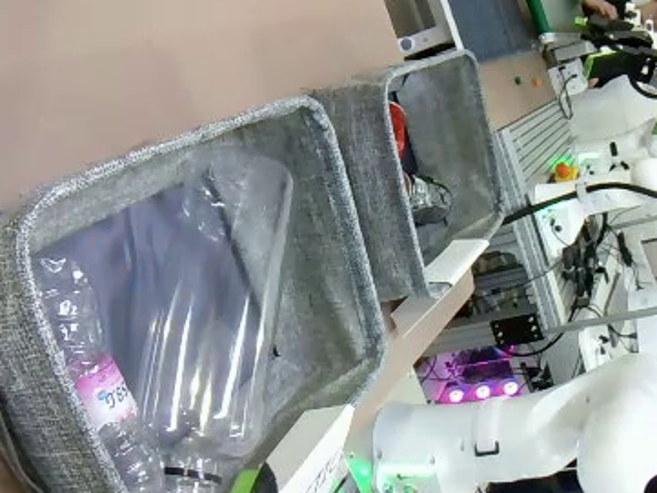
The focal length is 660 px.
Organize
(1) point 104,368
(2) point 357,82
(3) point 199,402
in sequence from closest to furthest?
(1) point 104,368, (3) point 199,402, (2) point 357,82

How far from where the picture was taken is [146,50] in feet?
1.637

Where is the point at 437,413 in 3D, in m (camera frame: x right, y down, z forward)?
(0.145, 0.224, 0.858)

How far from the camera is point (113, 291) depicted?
0.425m

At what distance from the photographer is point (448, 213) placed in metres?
0.856

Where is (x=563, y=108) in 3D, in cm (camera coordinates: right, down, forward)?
(92.1, -57.3, 249.6)

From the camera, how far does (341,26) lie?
76.6 centimetres

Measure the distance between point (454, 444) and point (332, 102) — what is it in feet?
1.531

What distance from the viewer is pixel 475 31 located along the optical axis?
5.621 feet

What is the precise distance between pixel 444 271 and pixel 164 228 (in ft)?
1.045

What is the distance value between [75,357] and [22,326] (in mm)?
120

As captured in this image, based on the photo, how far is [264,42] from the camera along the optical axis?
63.1cm

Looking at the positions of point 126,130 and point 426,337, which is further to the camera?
point 426,337

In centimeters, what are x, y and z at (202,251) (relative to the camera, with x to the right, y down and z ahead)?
(-9.6, 0.3, 49.9)

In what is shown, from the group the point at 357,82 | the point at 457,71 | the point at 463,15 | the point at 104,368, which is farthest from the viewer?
the point at 463,15

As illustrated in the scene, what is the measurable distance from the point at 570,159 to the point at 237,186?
1.818m

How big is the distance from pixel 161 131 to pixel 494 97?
1.510 meters

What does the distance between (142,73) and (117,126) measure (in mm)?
56

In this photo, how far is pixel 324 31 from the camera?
28.87 inches

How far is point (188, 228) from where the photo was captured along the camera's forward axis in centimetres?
49.2

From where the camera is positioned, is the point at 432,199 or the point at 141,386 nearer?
the point at 141,386

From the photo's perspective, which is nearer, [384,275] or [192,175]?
[192,175]

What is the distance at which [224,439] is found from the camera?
0.462m
